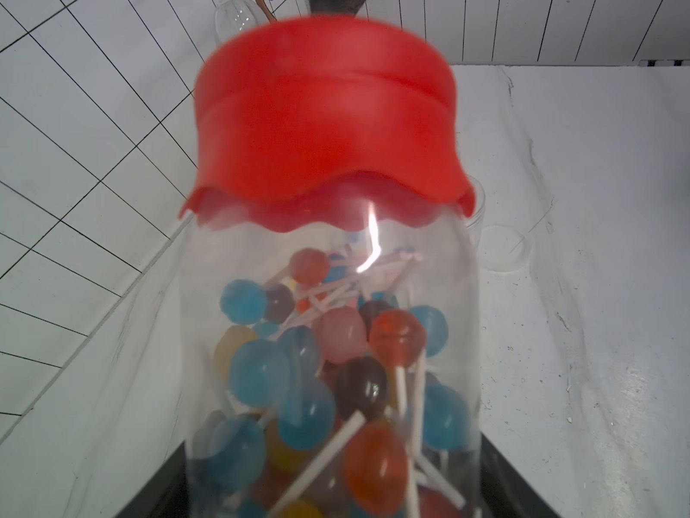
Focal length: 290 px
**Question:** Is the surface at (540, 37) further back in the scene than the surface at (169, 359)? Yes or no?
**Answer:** Yes

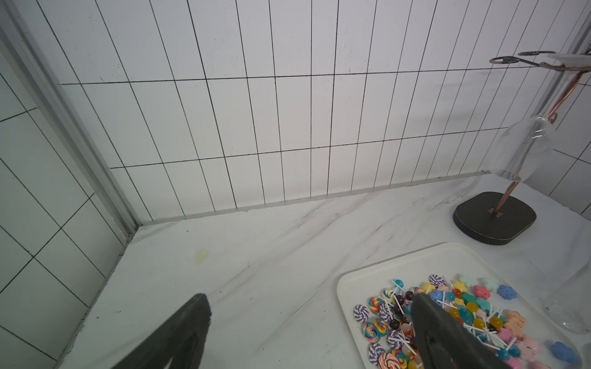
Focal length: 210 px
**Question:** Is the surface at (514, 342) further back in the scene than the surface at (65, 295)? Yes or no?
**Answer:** No

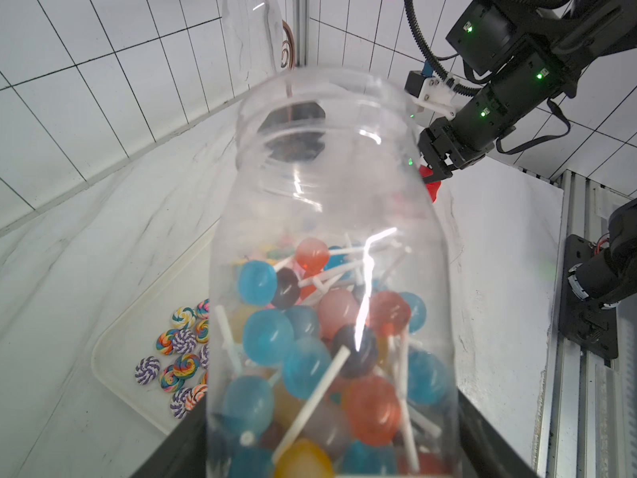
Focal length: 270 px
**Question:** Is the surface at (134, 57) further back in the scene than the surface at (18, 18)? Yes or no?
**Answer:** Yes

